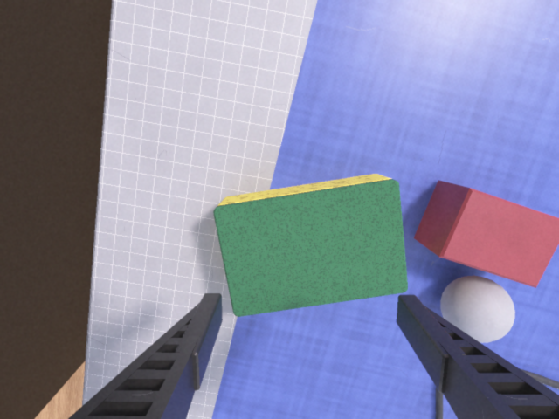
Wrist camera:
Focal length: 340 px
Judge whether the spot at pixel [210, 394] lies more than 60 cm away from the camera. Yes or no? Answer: no
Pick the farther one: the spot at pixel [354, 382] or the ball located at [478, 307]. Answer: spot at pixel [354, 382]
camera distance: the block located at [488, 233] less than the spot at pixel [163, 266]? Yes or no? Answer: yes
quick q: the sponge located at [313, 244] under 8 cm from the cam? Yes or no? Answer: no
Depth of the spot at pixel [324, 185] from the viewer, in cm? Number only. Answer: 19.7
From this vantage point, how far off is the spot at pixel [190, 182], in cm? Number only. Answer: 21.5
